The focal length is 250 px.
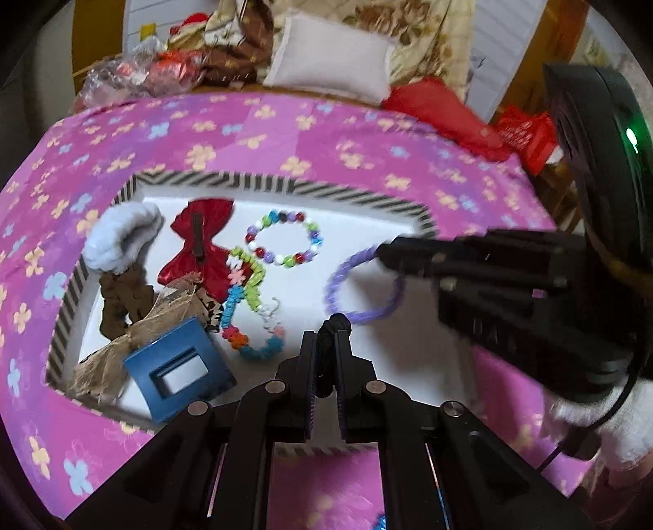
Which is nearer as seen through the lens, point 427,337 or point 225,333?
point 225,333

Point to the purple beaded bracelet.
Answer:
(361, 285)

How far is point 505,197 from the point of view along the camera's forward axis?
1.454 feet

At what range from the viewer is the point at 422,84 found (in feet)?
2.023

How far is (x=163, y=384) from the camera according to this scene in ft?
0.443

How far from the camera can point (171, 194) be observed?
0.739 feet

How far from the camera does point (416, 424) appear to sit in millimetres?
57

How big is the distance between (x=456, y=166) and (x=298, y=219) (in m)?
0.402

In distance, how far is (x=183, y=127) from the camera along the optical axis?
32.5 cm

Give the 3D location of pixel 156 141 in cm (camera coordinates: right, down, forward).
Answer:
(-27.5, -21.4, 29.3)

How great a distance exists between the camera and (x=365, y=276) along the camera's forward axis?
230mm

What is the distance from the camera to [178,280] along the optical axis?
14.7cm

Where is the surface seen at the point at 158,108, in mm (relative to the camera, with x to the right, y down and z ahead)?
(-372, -364, 367)

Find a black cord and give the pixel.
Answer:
[333,326]

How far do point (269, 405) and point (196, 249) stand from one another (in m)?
0.158

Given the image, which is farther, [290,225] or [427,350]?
[290,225]

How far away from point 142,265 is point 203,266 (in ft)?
0.226

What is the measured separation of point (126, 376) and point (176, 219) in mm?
150

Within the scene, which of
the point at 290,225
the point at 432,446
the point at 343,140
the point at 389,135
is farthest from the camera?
the point at 389,135
